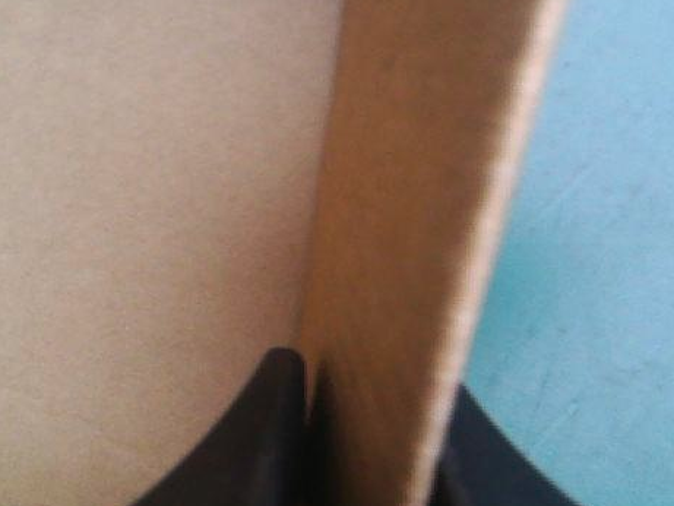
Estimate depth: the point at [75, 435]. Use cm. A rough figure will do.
19 cm

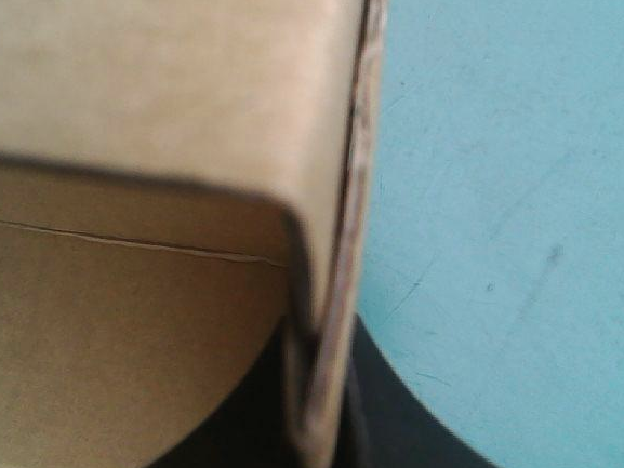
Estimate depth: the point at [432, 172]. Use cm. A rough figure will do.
28 cm

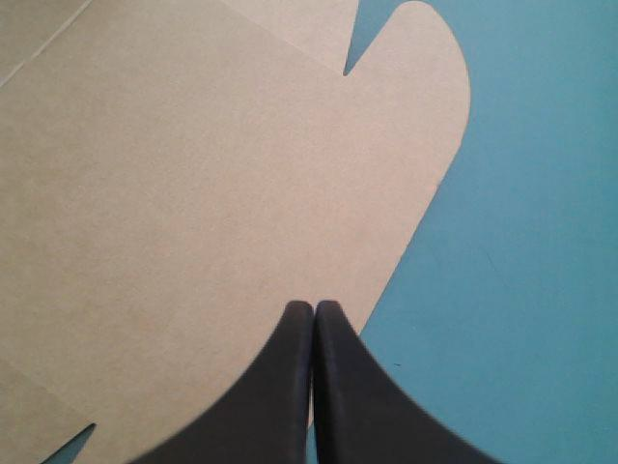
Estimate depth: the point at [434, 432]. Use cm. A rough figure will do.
7 cm

